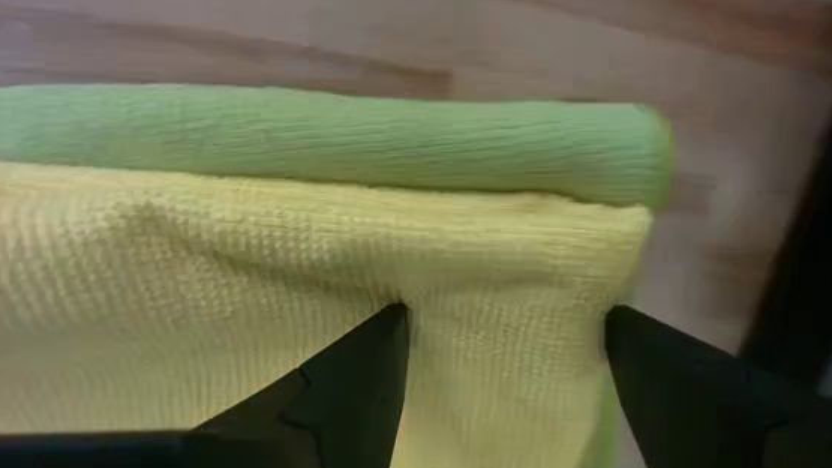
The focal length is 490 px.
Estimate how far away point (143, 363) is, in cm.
11.5
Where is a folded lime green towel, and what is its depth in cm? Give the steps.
Pixel: (297, 140)
Endpoints: (331, 180), (335, 95)
Apparent size = sqrt((335 - 331)^2 + (180 - 95)^2) = 85 px
Physical size ≈ 1.8 cm
Distance = focal length * physical size / apparent size = 490 * 1.8 / 85 = 10.4 cm
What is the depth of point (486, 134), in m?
0.102
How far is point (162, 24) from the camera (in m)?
0.100
